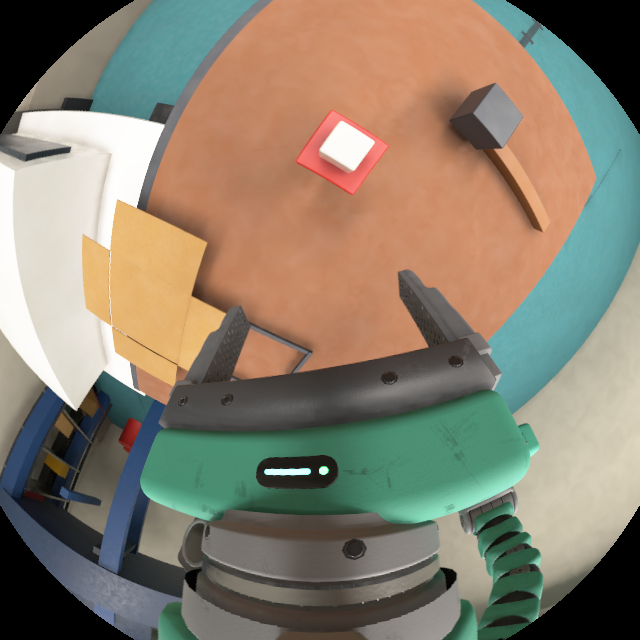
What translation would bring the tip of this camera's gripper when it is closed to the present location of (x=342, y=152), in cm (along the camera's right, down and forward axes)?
(1.5, -9.6, -3.5)

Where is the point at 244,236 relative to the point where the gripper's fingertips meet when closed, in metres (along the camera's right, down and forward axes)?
(-0.102, -0.100, 0.125)

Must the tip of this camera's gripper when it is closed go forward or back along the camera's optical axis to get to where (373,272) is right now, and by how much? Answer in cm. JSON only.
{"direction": "forward", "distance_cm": 15.8}

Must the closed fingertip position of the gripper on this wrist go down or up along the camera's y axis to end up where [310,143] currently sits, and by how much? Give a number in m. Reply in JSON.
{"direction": "up", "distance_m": 0.122}

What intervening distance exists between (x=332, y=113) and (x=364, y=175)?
59 millimetres

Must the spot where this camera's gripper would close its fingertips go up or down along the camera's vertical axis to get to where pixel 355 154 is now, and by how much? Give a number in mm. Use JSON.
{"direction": "up", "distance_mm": 95}

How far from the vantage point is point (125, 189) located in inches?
16.17

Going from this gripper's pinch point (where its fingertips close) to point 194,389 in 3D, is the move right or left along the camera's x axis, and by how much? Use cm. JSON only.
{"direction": "left", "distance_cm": 4.6}

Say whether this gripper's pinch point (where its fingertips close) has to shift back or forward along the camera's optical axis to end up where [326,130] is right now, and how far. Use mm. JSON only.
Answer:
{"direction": "back", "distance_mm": 25}

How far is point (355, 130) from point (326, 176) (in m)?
0.048

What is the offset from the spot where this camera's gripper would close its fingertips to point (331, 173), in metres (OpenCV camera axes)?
(0.009, -0.101, -0.004)

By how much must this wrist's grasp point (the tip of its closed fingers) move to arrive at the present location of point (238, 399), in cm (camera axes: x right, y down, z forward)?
(-2.5, 3.9, -8.8)

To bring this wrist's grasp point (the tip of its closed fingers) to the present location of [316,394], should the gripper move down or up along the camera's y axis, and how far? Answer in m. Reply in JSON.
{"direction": "down", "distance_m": 0.035}

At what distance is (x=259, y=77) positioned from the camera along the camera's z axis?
14.9 centimetres

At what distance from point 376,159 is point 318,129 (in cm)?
5.1

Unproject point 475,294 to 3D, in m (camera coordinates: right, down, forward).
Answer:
(0.276, -0.045, 0.327)

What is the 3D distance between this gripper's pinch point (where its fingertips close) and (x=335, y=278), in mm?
171

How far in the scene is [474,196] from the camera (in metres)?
0.234

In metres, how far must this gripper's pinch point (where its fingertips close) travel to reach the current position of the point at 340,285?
0.176

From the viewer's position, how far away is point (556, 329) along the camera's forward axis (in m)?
1.512
